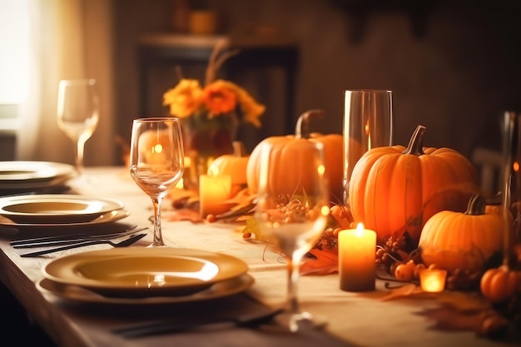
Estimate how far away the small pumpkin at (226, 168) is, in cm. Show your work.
Endpoints: (241, 141), (208, 174)
Physical size ≈ 8.8 cm
Size in the image = √((241 - 208)² + (174 - 141)²) = 47 px
Focal length ≈ 1290 px
Depth = focal length × physical size / size in the image = 1290 × 8.8 / 47 = 241.5 cm
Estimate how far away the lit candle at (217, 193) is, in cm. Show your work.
Endpoints: (205, 174), (205, 217)
Physical size ≈ 7.4 cm
Size in the image = 217 - 174 = 43 px
Depth = focal length × physical size / size in the image = 1290 × 7.4 / 43 = 222.0 cm
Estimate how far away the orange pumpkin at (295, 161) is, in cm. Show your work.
Endpoints: (246, 164), (342, 164)
Physical size ≈ 17.5 cm
Size in the image = 342 - 246 = 96 px
Depth = focal length × physical size / size in the image = 1290 × 17.5 / 96 = 235.2 cm
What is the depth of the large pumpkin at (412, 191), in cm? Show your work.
Endpoints: (353, 221), (460, 153)
Physical size ≈ 19.2 cm
Size in the image = √((460 - 353)² + (221 - 153)²) = 127 px
Depth = focal length × physical size / size in the image = 1290 × 19.2 / 127 = 195.0 cm
